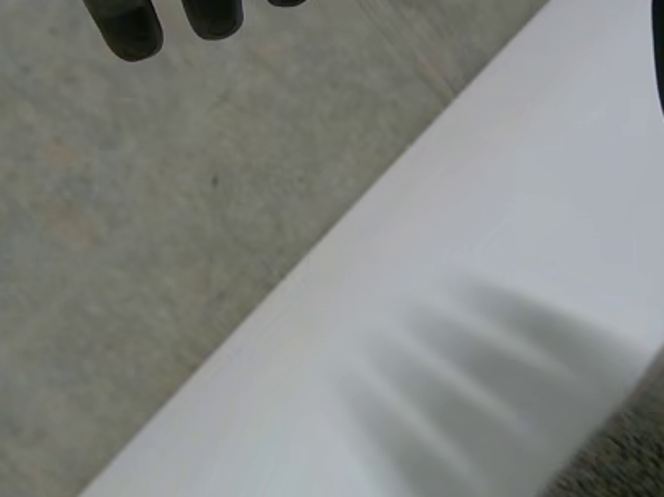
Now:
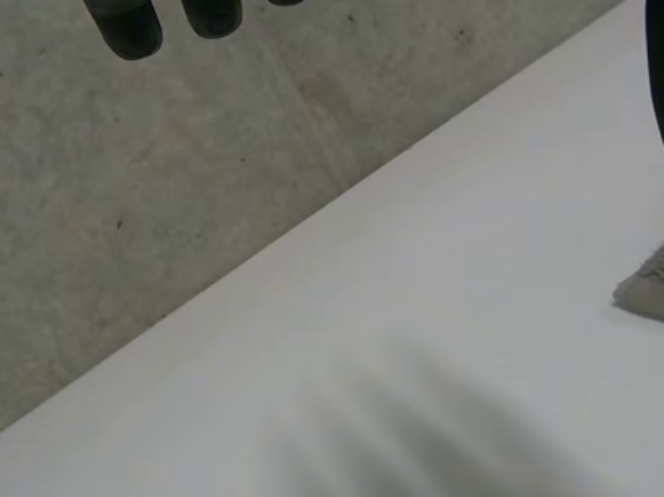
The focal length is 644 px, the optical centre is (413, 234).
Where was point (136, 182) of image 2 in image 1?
[223, 130]
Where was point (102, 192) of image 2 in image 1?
[189, 148]
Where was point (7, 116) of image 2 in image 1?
[69, 80]
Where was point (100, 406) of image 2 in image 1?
[245, 384]
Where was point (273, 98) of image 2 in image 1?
[354, 6]
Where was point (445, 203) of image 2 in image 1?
[602, 76]
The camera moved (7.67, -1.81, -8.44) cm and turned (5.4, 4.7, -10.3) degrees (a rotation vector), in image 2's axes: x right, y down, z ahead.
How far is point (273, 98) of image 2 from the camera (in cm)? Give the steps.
Same point in image 1: (354, 6)
Lens distortion: small
Corrected for the turn = (354, 6) rotated by (-5.4, -4.7, 10.3) degrees = (339, 59)
Shift in x = 339 - 273 = 66 px
Pixels from centre = 339 - 413 = -74 px
Depth = (focal length · move right - pixels from centre · move ahead) / shift = (644 · 7.67 - (-74) · (-8.44)) / 66 = (4939.48 - 624.56) / 66 = 4314.92 / 66 = 65.4 cm
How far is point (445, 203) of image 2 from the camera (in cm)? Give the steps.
Same point in image 1: (602, 76)
Lens distortion: small
Corrected for the turn = (602, 76) rotated by (-5.4, -4.7, 10.3) degrees = (562, 172)
Shift in x = 562 - 445 = 117 px
Pixels from centre = 562 - 413 = 149 px
Depth = (focal length · move right - pixels from centre · move ahead) / shift = (644 · 7.67 - 149 · (-8.44)) / 117 = (4939.48 - (-1257.56)) / 117 = 6197.04 / 117 = 53.0 cm
